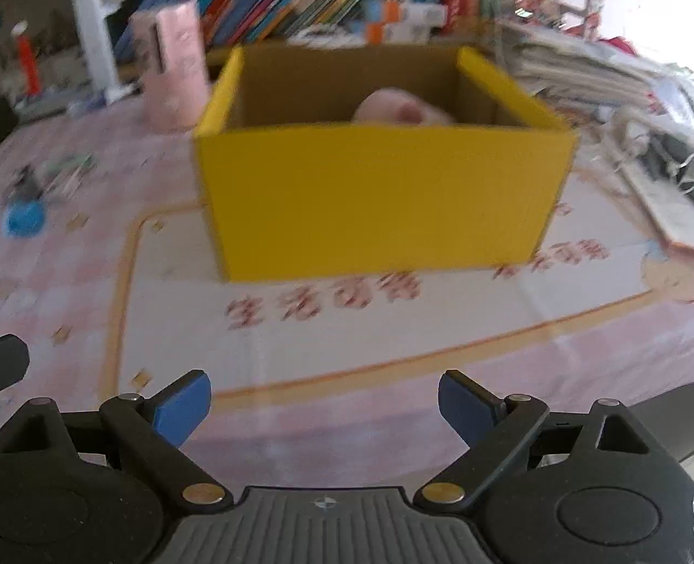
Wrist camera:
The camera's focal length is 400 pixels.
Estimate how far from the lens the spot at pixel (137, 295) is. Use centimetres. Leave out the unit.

27.1

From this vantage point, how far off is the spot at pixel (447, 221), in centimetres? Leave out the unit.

26.1

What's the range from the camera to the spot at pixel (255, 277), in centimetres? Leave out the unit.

28.0

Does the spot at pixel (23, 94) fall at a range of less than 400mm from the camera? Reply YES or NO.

NO

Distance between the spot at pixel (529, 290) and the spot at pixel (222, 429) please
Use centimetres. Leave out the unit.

23.4

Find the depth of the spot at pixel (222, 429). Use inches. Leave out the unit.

8.2

